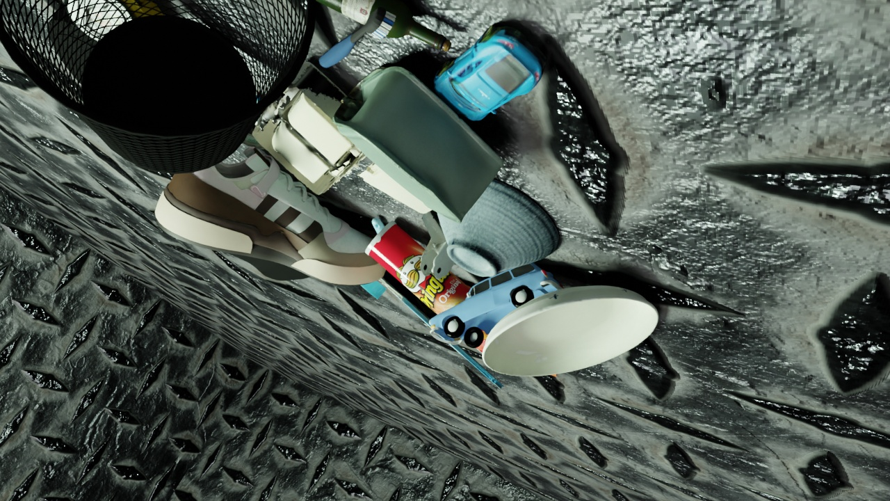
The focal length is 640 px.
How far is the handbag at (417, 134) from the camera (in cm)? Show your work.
Edges: (355, 86), (481, 194)
Real size across the line of sight ~ 13.5 cm
Size in pixels = sqrt((481 - 355)**2 + (194 - 86)**2) = 166 px
Distance = focal length * real size / size in pixels = 640 * 13.5 / 166 = 52.0 cm
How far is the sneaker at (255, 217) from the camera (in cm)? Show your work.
Edges: (172, 176), (384, 271)
Real size across the line of sight ~ 28.6 cm
Size in pixels = sqrt((384 - 172)**2 + (271 - 176)**2) = 232 px
Distance = focal length * real size / size in pixels = 640 * 28.6 / 232 = 78.9 cm
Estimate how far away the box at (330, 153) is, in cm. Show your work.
Edges: (288, 88), (427, 212)
Real size across the line of sight ~ 18.1 cm
Size in pixels = sqrt((427 - 288)**2 + (212 - 88)**2) = 186 px
Distance = focal length * real size / size in pixels = 640 * 18.1 / 186 = 62.3 cm
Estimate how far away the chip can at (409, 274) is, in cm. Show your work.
Edges: (371, 221), (464, 300)
Real size across the line of sight ~ 14.6 cm
Size in pixels = sqrt((464 - 371)**2 + (300 - 221)**2) = 122 px
Distance = focal length * real size / size in pixels = 640 * 14.6 / 122 = 76.6 cm
